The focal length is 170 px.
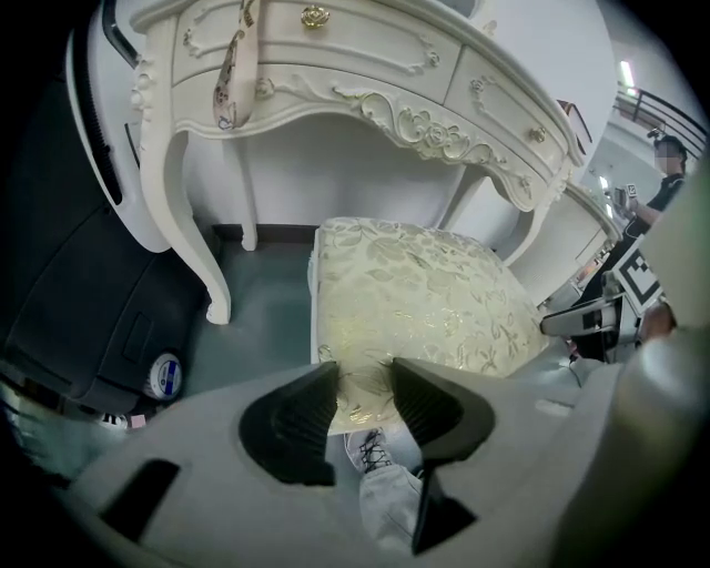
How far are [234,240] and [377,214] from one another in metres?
0.708

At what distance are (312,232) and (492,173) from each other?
28.23 inches

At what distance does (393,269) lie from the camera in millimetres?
156

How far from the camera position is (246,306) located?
52.7cm

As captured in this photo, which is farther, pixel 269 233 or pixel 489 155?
pixel 269 233

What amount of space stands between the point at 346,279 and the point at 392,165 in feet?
2.151

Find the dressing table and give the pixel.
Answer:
(182, 223)

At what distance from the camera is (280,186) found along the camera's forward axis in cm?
58.2

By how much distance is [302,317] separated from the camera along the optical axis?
56.0 centimetres

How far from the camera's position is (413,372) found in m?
0.089

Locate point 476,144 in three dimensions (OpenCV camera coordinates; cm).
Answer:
(20.2, -24.1, 20.8)

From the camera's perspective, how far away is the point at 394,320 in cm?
13.3

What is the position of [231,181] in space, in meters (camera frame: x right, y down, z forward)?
(-0.445, -0.347, 0.440)

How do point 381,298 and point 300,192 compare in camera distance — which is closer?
point 381,298

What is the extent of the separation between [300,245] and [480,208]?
3.319 feet

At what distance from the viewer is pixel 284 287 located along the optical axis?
618mm

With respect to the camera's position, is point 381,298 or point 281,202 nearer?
point 381,298

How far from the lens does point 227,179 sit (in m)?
0.439
